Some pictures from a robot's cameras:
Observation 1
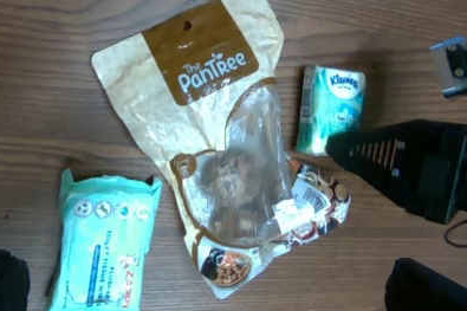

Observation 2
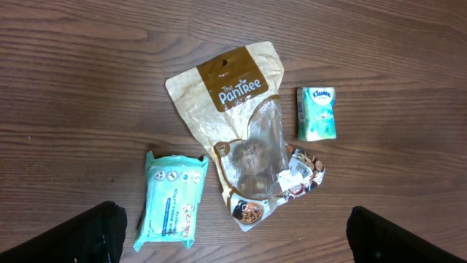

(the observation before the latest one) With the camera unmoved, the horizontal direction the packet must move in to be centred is left.
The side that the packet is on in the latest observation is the right.
